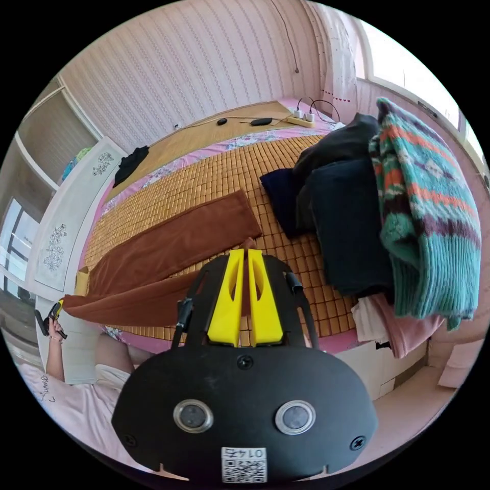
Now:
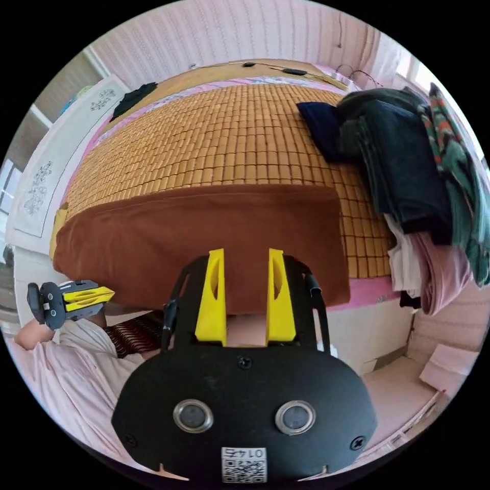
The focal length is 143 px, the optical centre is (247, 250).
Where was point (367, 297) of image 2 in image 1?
[335, 347]
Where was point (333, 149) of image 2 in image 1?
[291, 226]
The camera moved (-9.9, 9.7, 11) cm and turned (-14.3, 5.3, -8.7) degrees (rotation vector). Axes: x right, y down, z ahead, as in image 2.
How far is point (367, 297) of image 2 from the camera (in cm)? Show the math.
In image 1: (335, 347)
Lens distortion: too large to triangulate
Estimated depth ~ 23.5 cm
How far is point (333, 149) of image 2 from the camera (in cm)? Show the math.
In image 1: (291, 226)
Lens distortion: too large to triangulate
Estimated depth ~ 25.1 cm
